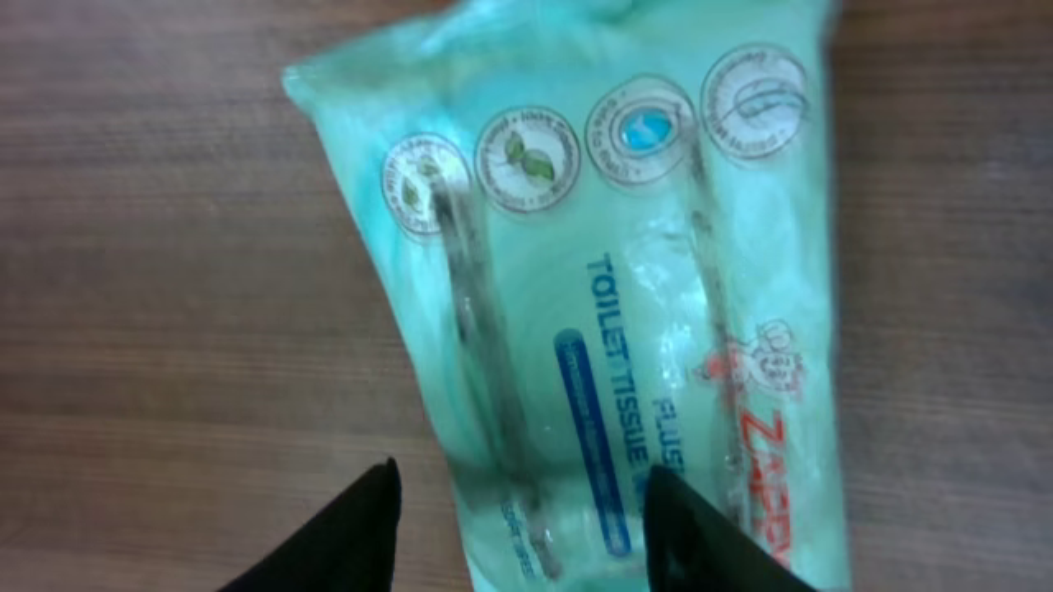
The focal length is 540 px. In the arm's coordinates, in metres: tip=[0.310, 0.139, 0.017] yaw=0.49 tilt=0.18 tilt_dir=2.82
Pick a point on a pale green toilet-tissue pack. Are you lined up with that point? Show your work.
Pale green toilet-tissue pack: pixel (609, 282)
Spot straight below the gripper: (520, 490)
Gap right in the image ≈ 0.013 m
Gap up in the image ≈ 0.039 m
Image right, in the arm's axes = (cos(yaw), sin(yaw)) = (cos(0.49), sin(0.49)) = (0.882, 0.471)
Image up, in the arm's axes = (-sin(yaw), cos(yaw)) = (-0.471, 0.882)
Move = gap right × image right + gap up × image up = 0.013 × (0.882, 0.471) + 0.039 × (-0.471, 0.882) = (-0.007, 0.041) m
New position = tip + move = (0.310, 0.139) + (-0.007, 0.041) = (0.303, 0.180) m
Distance to move = √((-0.007)² + 0.041²) = 0.042 m
Lined up (within 0.02 m)? 0.042 ≥ 0.02, so no
